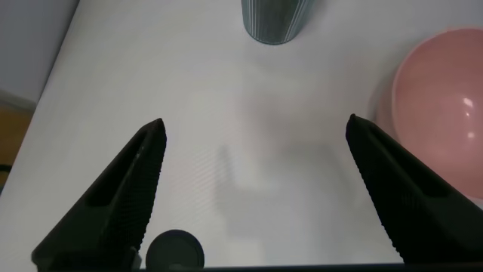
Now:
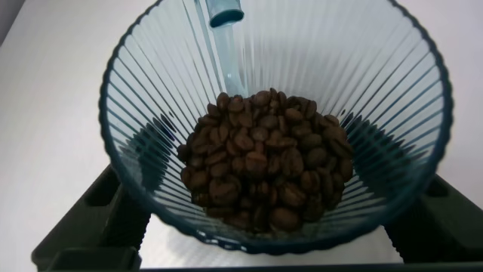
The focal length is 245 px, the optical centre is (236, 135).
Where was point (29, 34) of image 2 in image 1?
out of view
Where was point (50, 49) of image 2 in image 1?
out of view
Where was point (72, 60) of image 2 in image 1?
out of view
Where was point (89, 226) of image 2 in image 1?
on the gripper
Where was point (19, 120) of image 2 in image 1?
out of view
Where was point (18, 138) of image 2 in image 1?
out of view
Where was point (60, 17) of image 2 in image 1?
out of view
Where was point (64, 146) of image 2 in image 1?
out of view
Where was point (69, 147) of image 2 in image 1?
out of view
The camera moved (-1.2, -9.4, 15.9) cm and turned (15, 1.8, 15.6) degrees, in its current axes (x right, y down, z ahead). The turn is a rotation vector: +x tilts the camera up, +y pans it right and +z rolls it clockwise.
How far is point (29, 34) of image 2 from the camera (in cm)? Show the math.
Same point in image 1: out of view, so can't triangulate
Depth by eye ≈ 23.5 cm
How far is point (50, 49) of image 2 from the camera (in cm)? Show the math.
Same point in image 1: out of view, so can't triangulate
Depth by eye ≈ 22.4 cm
